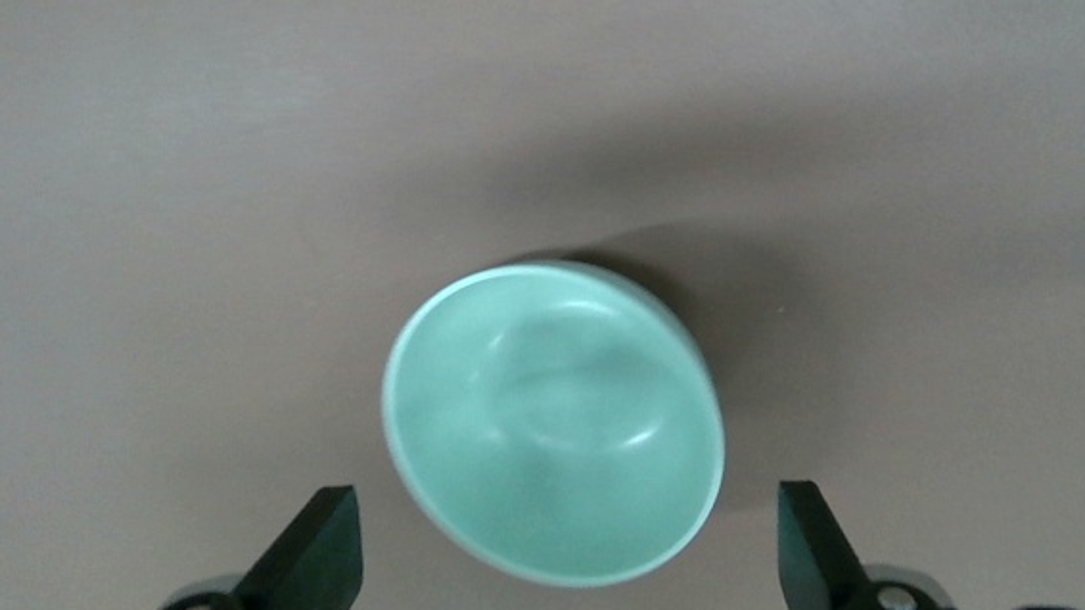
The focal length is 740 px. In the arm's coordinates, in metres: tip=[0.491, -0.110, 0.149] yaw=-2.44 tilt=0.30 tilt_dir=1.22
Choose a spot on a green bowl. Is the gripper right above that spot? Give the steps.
Green bowl: at (554, 419)
Spot straight below the gripper: (667, 310)
Gap right in the picture ≈ -0.055 m
Gap up in the picture ≈ -0.065 m
Picture right, in the arm's axes = (cos(yaw), sin(yaw)) = (cos(-2.44), sin(-2.44)) = (-0.764, -0.645)
Picture up, in the arm's axes = (-sin(yaw), cos(yaw)) = (0.645, -0.764)
Move = gap right × picture right + gap up × picture up = -0.055 × (-0.764, -0.645) + (-0.065) × (0.645, -0.764) = (0.000, 0.085) m
Goal = tip + move = (0.491, -0.110) + (0.000, 0.085) = (0.491, -0.025) m
Distance to move = √(0.000² + 0.085²) = 0.085 m
Lined up (within 0.02 m)? 0.085 ≥ 0.02, so no
